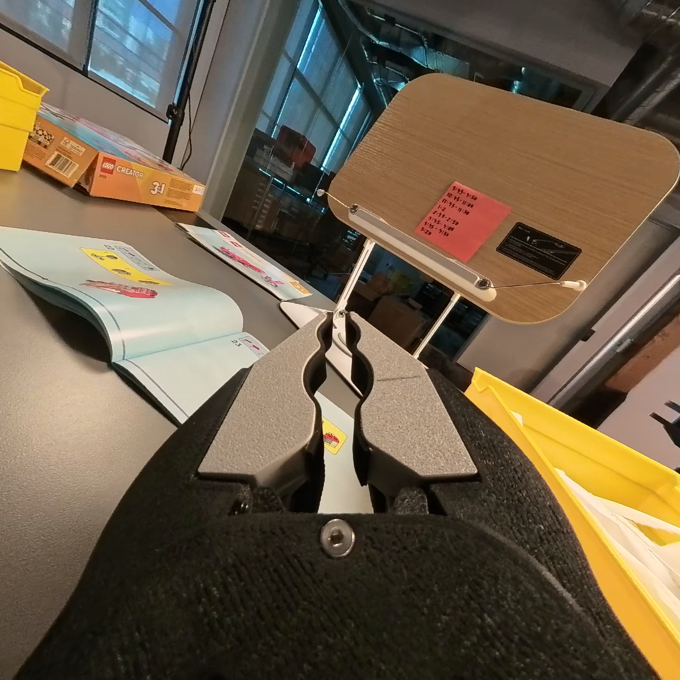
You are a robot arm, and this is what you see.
Query: distance from camera to the point at [472, 312]? Round it.
Result: Approximately 13ft
Query: What's the camera depth reading for the point at [658, 404]? Round it.
Result: Approximately 8ft
Query: please estimate depth for the point at [596, 414]
Round it.
Result: Approximately 7ft
Query: What is the direct line distance between the point at [472, 312] and the point at [577, 180]? Round it.
Result: Approximately 13ft
